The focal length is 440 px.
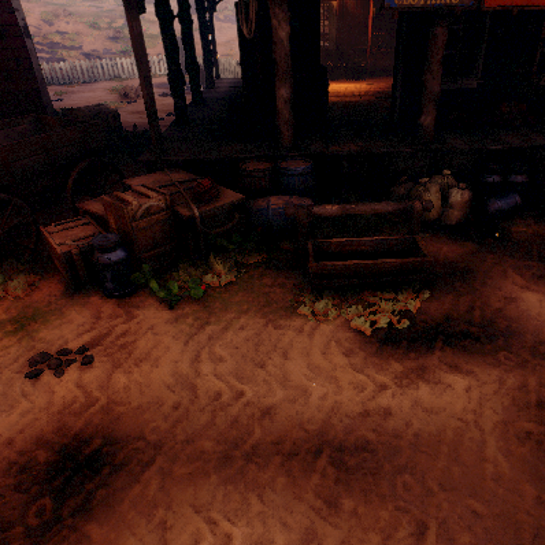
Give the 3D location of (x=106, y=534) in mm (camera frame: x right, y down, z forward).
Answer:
(-1186, 1895, 3159)

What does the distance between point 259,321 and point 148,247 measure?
6.59 feet

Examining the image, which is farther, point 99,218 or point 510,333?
point 99,218

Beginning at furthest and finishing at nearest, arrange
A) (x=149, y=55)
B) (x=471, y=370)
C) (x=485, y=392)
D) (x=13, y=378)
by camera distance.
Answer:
(x=149, y=55)
(x=13, y=378)
(x=471, y=370)
(x=485, y=392)

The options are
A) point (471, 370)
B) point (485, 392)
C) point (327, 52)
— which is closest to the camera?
point (485, 392)

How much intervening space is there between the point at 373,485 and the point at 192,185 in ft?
16.7

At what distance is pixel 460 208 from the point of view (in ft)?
23.4

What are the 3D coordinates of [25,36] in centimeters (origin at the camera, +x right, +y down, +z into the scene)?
(-542, -519, 1057)

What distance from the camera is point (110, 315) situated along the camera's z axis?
557 centimetres

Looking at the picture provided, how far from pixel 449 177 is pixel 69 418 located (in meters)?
6.64

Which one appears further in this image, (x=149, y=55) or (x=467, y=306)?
(x=149, y=55)

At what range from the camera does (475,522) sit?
116 inches

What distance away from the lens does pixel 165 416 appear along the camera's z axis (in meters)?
4.07

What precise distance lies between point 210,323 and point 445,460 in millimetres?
2986

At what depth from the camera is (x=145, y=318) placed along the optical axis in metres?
5.48

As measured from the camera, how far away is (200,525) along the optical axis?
312 cm

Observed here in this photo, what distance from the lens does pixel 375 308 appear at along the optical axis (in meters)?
5.25

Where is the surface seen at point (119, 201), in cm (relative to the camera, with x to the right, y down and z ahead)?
(-197, -90, 598)

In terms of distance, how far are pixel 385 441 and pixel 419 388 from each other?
745mm

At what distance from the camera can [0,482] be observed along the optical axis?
3622 millimetres

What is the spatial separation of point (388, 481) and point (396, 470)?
127 millimetres

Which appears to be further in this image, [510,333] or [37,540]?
[510,333]

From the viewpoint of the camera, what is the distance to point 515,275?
18.7ft
